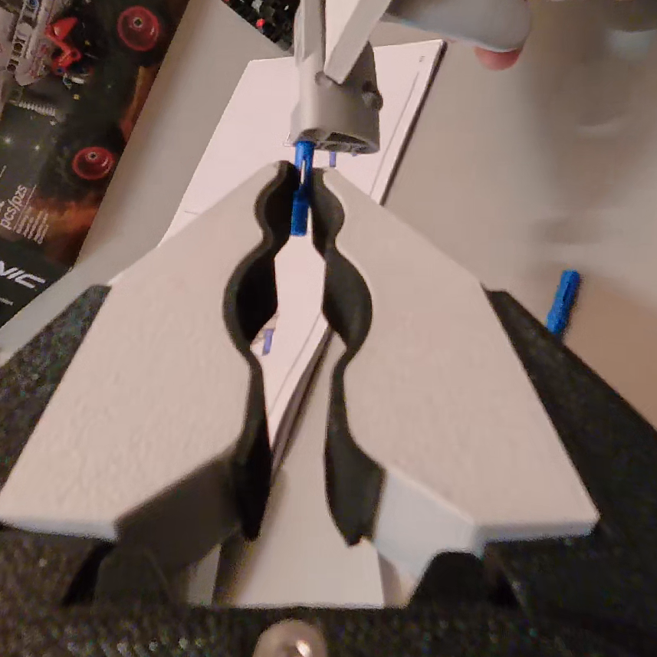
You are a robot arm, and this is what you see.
Prompt: how far is the blue pin near (301, 196) from the spot at (234, 343) in real life
Tell me briefly.
Response: Looks like 0.057 meters.

Prompt: Tell me the distance between the camera and the blue pin near (301, 196). Tell me briefly.
Response: I'd estimate 0.133 meters.

Prompt: The spot at (204, 217) — depth? Tell me briefly.
Response: About 0.112 meters.

Prompt: I want to know how far the spot at (234, 343) is from the camera. Tell me briefly.
Response: I'd estimate 0.087 meters.

Prompt: Estimate depth: the spot at (398, 133). Tell me briefly.
Response: It's 0.254 meters away.

